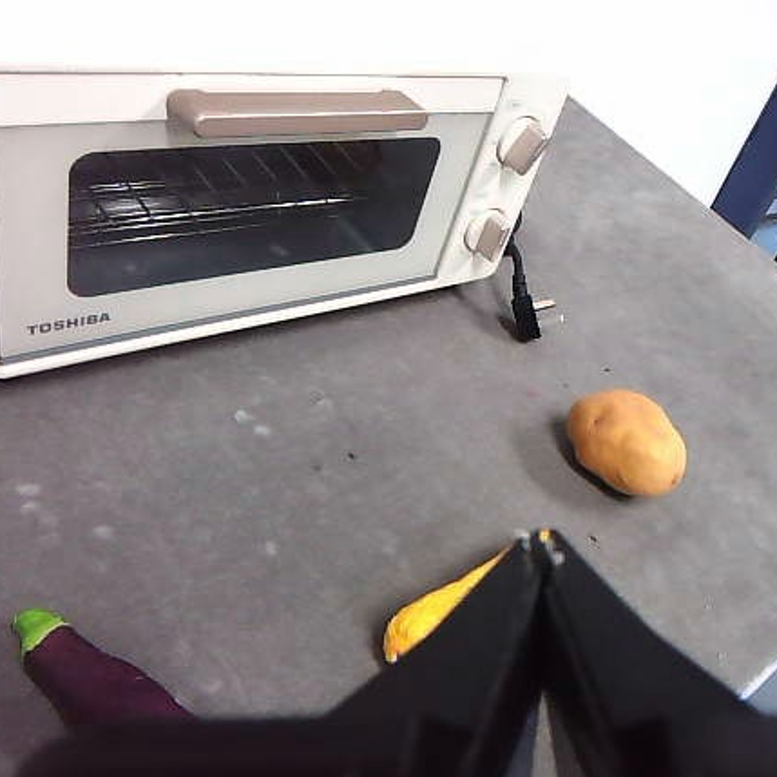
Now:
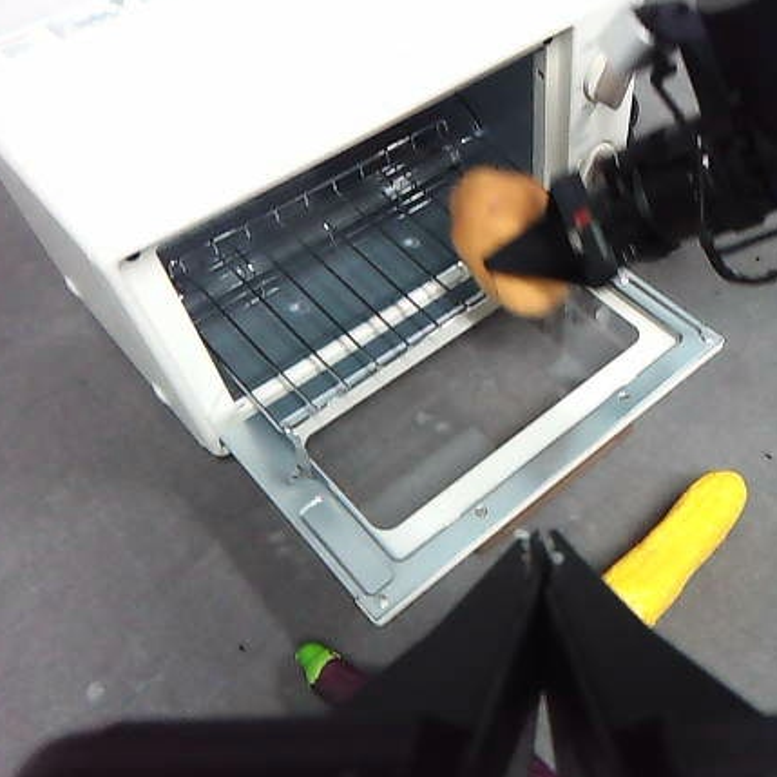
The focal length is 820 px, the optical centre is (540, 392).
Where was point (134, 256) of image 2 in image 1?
[9, 76]
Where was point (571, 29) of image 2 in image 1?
[502, 80]
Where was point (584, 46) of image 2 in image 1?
[510, 102]
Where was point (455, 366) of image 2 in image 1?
[292, 377]
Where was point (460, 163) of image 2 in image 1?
[348, 200]
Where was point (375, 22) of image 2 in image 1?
[327, 3]
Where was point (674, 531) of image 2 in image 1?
hidden
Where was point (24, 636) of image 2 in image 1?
out of view
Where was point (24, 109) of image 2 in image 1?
out of view
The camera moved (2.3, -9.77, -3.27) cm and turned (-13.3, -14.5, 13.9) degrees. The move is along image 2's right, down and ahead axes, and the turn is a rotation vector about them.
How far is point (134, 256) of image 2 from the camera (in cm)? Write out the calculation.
Match in image 1: (9, 76)
Lens distortion: small
With the camera's turn undone = (9, 76) rotated by (13.3, 14.5, -13.9) degrees = (153, 10)
Parallax in y = 10 - 256 = -246 px
Pixels from centre = 10 - 392 = -382 px
Depth = (focal length × move down - pixels from centre × move ahead) / parallax = (820 × (-9.77) - (-382) × (-3.27)) / (-246) = (-8011.4 - 1249.14) / (-246) = -9260.54 / (-246) = 37.6 cm
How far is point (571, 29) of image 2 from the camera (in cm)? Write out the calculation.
Match in image 1: (502, 80)
Lens distortion: small
With the camera's turn undone = (502, 80) rotated by (13.3, 14.5, -13.9) degrees = (609, -172)
Parallax in y = -172 - 29 = -201 px
Pixels from centre = -172 - 392 = -564 px
Depth = (focal length × move down - pixels from centre × move ahead) / parallax = (820 × (-9.77) - (-564) × (-3.27)) / (-201) = (-8011.4 - 1844.28) / (-201) = -9855.68 / (-201) = 49.0 cm
